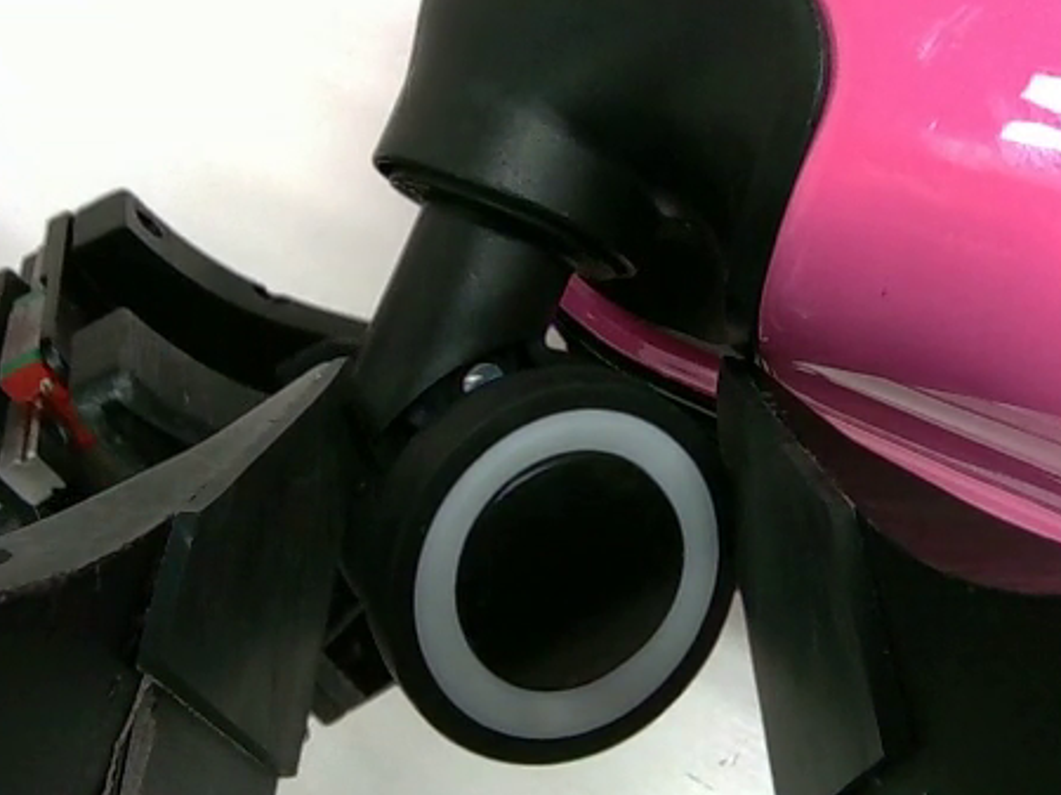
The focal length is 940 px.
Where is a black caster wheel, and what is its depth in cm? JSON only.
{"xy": [545, 567], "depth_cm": 12.4}
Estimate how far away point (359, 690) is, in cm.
19.0
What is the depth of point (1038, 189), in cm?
10.2
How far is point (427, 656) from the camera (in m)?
0.123
